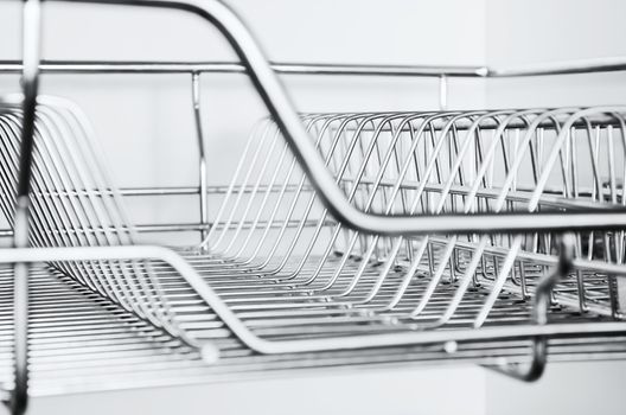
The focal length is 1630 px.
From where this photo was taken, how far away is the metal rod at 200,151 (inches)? 46.4 inches.
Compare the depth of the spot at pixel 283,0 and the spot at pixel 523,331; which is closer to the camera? The spot at pixel 523,331.
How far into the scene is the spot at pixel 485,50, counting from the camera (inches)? 55.8 inches.
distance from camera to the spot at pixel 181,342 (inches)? 29.7 inches.
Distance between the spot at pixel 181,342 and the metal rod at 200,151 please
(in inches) 17.2 inches.
